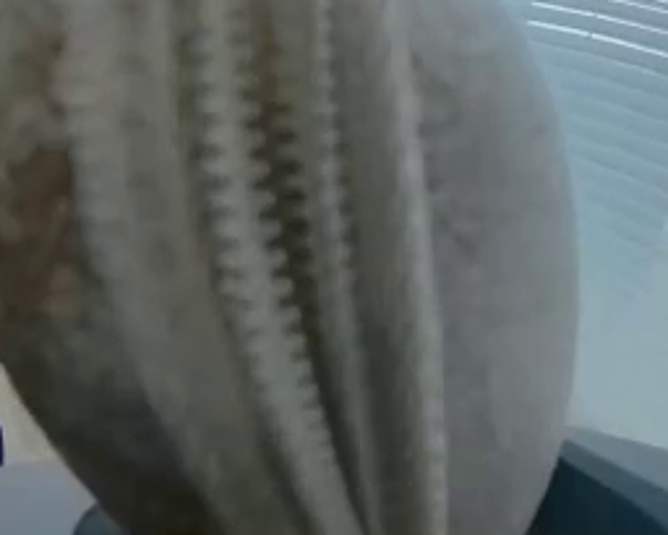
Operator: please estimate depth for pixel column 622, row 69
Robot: 0.301 m
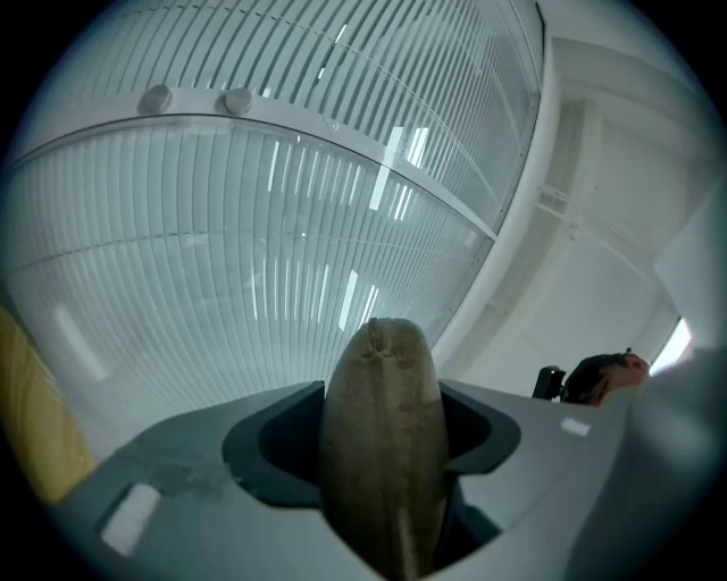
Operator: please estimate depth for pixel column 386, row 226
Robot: 0.374 m
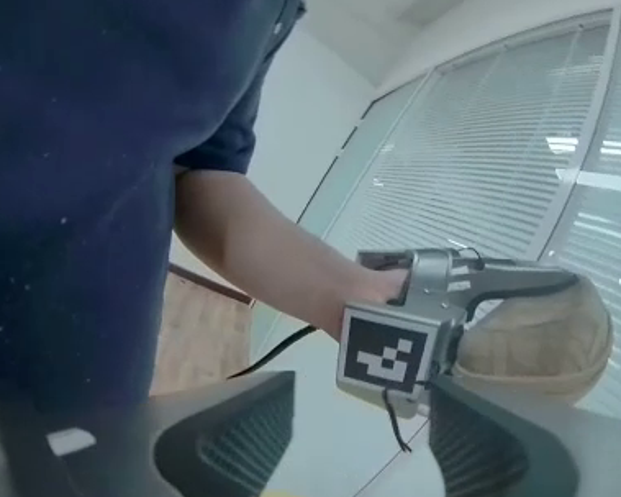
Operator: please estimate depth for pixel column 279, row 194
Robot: 2.340 m
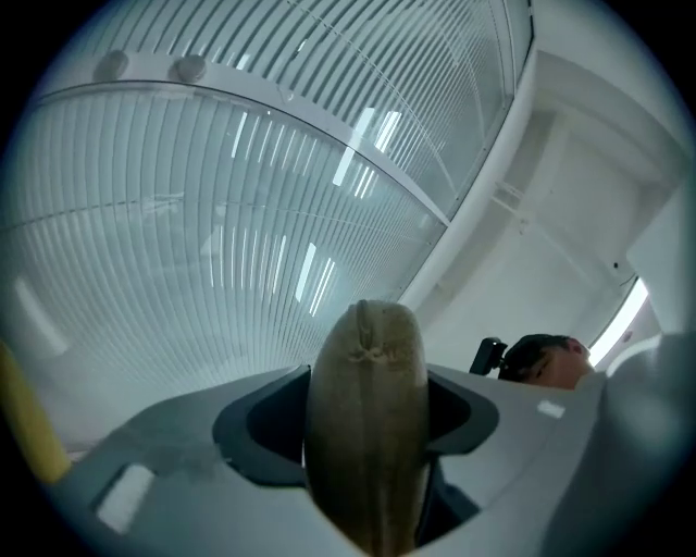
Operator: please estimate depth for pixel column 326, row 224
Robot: 0.371 m
